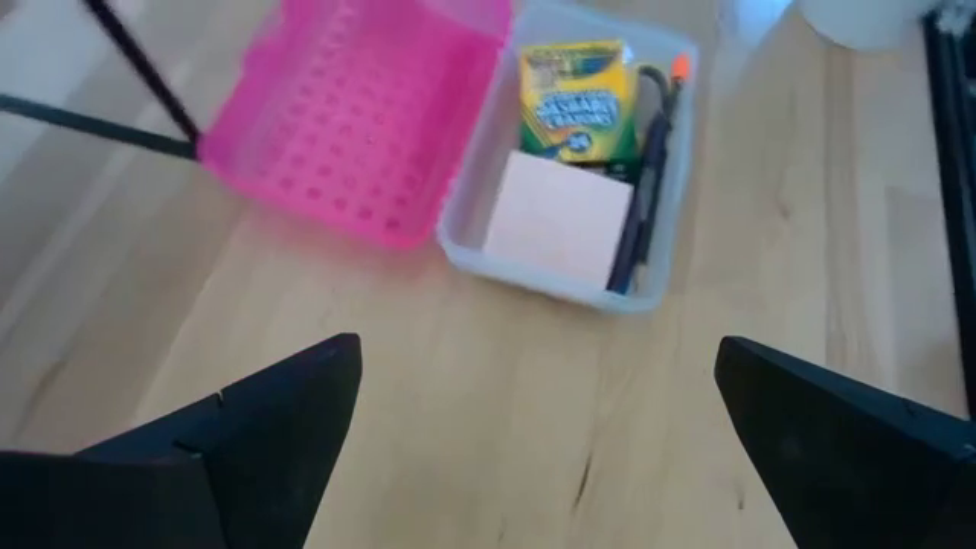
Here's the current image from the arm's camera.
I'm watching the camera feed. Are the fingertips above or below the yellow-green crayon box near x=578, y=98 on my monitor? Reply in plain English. The fingertips appear below the yellow-green crayon box near x=578, y=98 in the photo.
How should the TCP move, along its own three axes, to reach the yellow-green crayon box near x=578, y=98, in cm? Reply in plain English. Getting the fingertips onto the yellow-green crayon box near x=578, y=98 requires moving 4.5 centimeters to the right, 5.7 centimeters up and 24.3 centimeters forward.
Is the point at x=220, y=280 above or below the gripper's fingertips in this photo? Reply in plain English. In the photo, the point at x=220, y=280 is above the gripper's fingertips.
